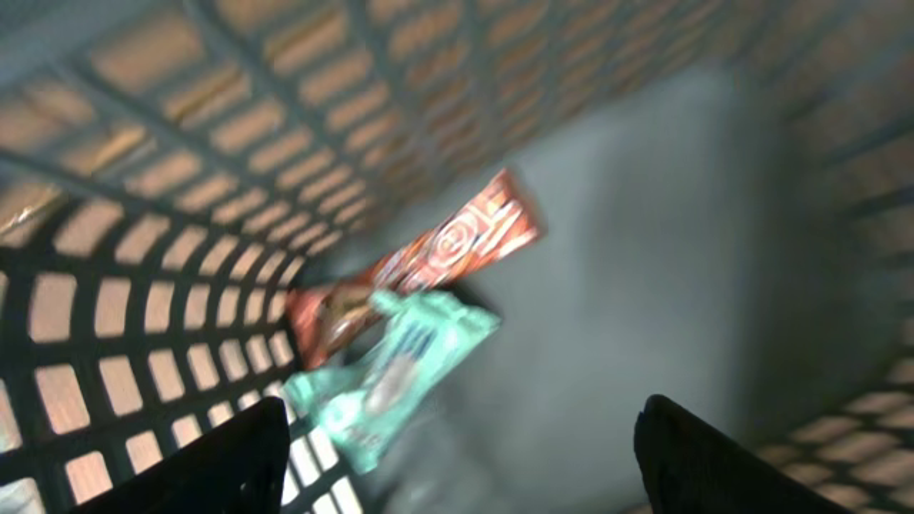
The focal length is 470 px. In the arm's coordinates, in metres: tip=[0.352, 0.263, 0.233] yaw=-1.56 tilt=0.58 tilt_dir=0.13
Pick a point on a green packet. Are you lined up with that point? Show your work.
Green packet: pixel (360, 399)
Spot straight below the gripper: (486, 347)
Gap right in the image ≈ -0.072 m
Gap up in the image ≈ -0.028 m
Image right, in the arm's axes = (cos(yaw), sin(yaw)) = (cos(-1.56), sin(-1.56)) = (0.011, -1.000)
Image up, in the arm's axes = (-sin(yaw), cos(yaw)) = (1.000, 0.011)
Move = gap right * image right + gap up * image up = -0.072 * (0.011, -1.000) + (-0.028) * (1.000, 0.011) = (-0.029, 0.072) m
New position = tip + move = (0.352, 0.263) + (-0.029, 0.072) = (0.323, 0.335) m
Length of the move = sqrt((-0.029)^2 + 0.072^2) = 0.078 m
Lined up (within 0.02 m)? 0.078 >= 0.02, so no
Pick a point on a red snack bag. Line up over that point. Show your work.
Red snack bag: pixel (493, 227)
Spot straight below the gripper: (486, 347)
Gap right in the image ≈ 0.005 m
Gap up in the image ≈ 0.076 m
Image right, in the arm's axes = (cos(yaw), sin(yaw)) = (cos(-1.56), sin(-1.56)) = (0.011, -1.000)
Image up, in the arm's axes = (-sin(yaw), cos(yaw)) = (1.000, 0.011)
Move = gap right * image right + gap up * image up = 0.005 * (0.011, -1.000) + 0.076 * (1.000, 0.011) = (0.076, -0.004) m
New position = tip + move = (0.352, 0.263) + (0.076, -0.004) = (0.428, 0.259) m
Length of the move = sqrt(0.076^2 + (-0.004)^2) = 0.076 m
Lined up already (within 0.02 m)? 0.076 >= 0.02, so no
